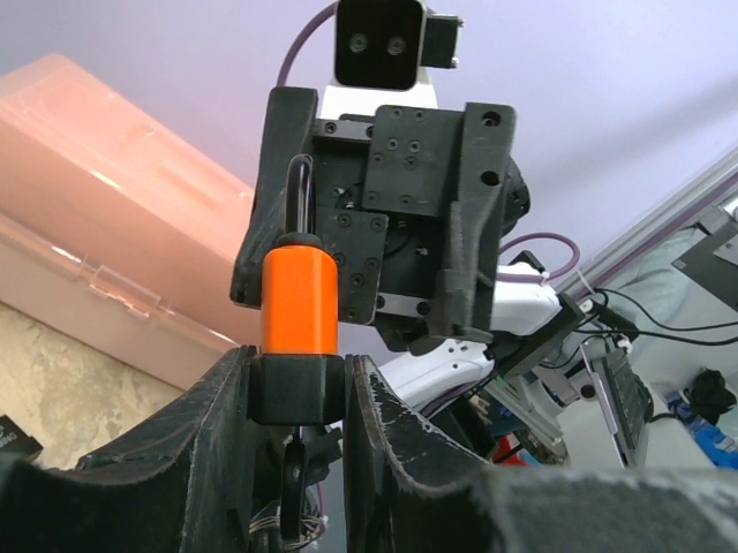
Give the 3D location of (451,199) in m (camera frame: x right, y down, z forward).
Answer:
(0.034, -0.032, 0.212)

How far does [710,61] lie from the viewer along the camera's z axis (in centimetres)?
68.2

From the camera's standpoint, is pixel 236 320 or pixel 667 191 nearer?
pixel 236 320

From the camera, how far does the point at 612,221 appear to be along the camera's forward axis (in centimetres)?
78.0

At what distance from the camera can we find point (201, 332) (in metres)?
0.55

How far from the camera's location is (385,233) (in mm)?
218

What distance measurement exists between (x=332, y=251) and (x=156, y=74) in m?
0.58

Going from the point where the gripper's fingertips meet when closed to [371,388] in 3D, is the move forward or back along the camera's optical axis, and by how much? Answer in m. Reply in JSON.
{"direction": "back", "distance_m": 0.040}

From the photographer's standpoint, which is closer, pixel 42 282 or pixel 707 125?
pixel 42 282

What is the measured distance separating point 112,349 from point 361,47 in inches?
18.87

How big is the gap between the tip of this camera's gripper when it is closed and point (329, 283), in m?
0.03

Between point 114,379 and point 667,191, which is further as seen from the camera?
point 667,191

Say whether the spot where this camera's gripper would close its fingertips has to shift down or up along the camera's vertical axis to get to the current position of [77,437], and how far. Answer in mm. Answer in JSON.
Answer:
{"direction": "down", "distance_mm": 138}

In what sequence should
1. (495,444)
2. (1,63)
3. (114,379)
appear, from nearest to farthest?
(114,379) → (1,63) → (495,444)

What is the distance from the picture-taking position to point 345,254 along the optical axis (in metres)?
0.22

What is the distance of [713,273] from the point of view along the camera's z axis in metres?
0.72

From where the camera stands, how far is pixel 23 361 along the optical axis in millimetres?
487

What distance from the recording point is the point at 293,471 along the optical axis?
130mm

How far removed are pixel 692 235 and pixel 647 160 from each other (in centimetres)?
14.6

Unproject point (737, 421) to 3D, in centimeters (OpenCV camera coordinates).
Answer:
(181.6, 71.6, 257.3)

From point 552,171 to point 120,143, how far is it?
1.911 feet

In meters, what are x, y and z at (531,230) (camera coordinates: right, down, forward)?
(0.249, -0.070, 0.789)

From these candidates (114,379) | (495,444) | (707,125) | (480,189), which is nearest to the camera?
(480,189)

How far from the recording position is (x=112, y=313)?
1.711ft

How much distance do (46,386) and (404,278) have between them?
17.94 inches

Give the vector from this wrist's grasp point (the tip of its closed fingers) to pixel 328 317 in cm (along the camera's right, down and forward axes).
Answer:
(0.9, -1.5, -1.5)

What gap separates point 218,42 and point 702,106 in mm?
659
